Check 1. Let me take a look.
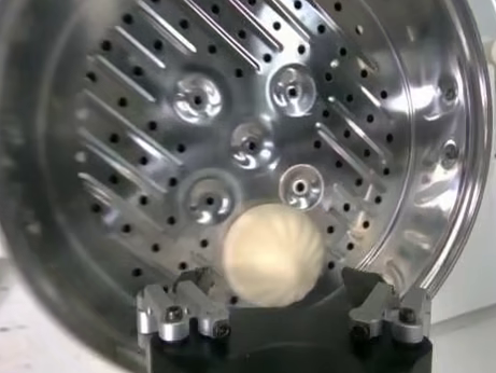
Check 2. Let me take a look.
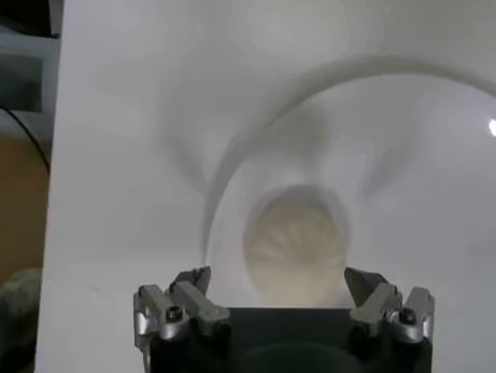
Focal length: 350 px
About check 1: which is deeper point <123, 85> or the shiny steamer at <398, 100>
shiny steamer at <398, 100>
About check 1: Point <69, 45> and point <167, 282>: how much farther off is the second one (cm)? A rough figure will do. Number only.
4
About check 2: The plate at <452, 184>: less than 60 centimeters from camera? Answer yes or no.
yes
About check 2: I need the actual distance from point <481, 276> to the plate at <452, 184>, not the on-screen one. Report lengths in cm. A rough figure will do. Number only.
8
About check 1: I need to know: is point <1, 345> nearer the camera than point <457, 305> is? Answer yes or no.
yes
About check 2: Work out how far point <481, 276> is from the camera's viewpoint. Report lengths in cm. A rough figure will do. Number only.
29
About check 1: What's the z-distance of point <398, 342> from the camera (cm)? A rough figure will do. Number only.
14
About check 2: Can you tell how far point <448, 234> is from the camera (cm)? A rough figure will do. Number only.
29
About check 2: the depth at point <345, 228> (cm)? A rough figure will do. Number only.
29
